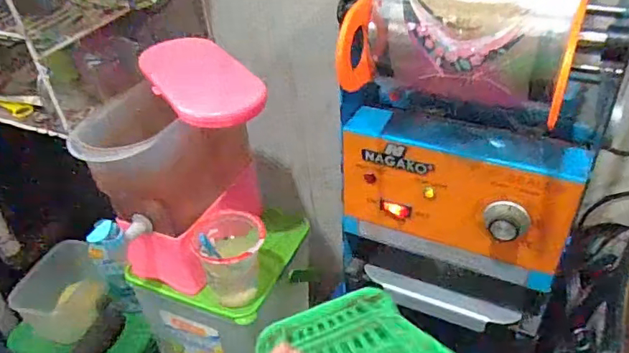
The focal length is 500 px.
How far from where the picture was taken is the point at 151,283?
2.339ft

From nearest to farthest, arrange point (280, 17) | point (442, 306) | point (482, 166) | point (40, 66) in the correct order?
point (482, 166) → point (442, 306) → point (40, 66) → point (280, 17)

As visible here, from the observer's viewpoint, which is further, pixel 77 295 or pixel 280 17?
pixel 77 295

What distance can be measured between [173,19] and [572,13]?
0.659m

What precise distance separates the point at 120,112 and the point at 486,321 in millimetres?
504

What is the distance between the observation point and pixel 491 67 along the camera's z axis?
0.327 m

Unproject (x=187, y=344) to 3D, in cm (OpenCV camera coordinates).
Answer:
(-19.0, 25.3, 75.9)

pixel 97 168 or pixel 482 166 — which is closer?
pixel 482 166

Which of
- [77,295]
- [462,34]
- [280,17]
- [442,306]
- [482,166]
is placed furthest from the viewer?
[77,295]

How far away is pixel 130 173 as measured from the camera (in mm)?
579

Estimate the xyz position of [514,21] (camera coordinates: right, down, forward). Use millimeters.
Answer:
(125, -97, 314)

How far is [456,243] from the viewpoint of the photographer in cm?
46.5

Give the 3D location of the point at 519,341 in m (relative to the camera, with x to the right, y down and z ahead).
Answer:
(0.203, 0.163, 0.500)

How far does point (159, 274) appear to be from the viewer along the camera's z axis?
2.300ft

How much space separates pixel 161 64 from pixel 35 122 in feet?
0.826

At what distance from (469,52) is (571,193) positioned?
0.149 m

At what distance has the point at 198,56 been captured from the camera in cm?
66.3

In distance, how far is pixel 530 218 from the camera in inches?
16.22

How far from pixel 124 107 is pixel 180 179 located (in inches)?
5.24

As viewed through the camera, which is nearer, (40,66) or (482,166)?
(482,166)

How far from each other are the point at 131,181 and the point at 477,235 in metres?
0.386

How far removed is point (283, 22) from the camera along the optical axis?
0.825m

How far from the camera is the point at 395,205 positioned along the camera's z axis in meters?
0.473
